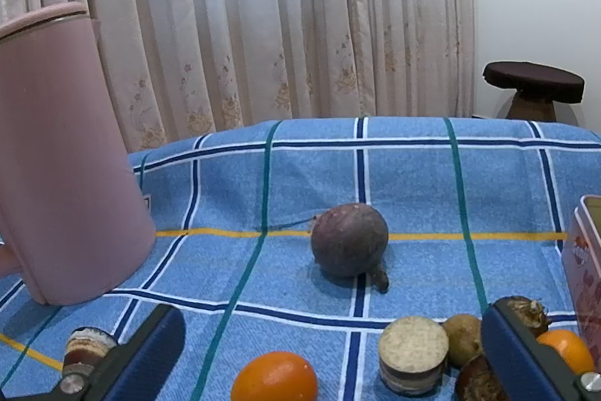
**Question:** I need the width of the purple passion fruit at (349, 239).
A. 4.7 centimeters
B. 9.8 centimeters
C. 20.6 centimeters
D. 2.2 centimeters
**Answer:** A

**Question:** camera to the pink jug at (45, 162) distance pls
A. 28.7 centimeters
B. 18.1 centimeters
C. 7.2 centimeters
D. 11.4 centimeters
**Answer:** B

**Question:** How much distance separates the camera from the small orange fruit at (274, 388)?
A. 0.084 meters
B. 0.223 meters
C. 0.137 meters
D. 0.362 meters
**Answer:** C

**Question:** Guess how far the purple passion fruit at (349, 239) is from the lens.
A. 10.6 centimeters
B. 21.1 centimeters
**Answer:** B

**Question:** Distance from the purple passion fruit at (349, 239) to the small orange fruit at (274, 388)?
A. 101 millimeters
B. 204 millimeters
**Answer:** A

